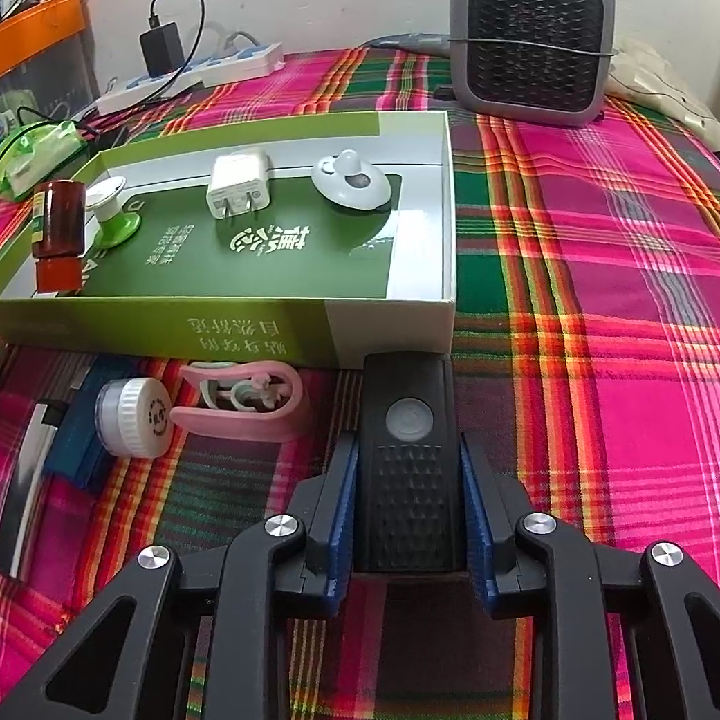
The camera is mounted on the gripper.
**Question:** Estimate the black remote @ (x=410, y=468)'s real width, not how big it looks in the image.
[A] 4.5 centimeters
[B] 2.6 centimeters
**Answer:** B

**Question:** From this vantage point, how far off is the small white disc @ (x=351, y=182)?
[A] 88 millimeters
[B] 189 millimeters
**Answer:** B

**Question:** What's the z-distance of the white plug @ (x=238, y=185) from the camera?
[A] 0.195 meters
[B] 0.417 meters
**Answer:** A

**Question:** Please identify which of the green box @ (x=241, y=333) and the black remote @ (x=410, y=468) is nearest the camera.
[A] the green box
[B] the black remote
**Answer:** B

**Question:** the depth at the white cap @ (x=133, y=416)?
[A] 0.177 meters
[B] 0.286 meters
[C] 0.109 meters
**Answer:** C

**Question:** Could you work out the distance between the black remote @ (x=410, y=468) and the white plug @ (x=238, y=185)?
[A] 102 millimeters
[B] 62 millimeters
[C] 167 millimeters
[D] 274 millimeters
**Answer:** C

